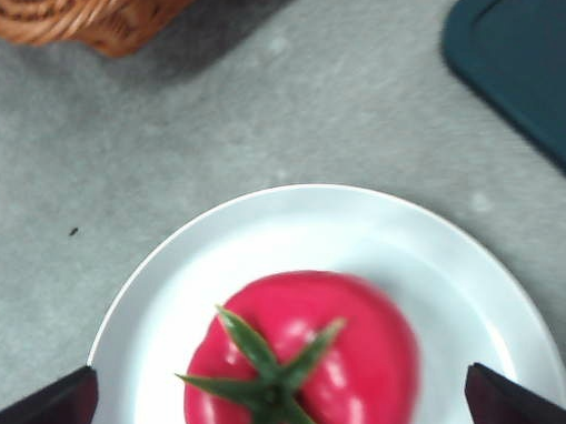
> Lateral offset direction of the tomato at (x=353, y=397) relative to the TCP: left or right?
right
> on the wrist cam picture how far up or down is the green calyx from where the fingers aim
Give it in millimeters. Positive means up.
-17
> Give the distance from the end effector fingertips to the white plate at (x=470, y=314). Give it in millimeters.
111
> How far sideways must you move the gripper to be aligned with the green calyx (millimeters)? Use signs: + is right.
-5
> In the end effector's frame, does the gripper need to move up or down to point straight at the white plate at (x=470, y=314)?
down
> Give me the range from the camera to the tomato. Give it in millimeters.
143
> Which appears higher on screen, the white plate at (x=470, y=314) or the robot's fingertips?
The white plate at (x=470, y=314).
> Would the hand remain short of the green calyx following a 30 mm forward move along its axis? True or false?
False.
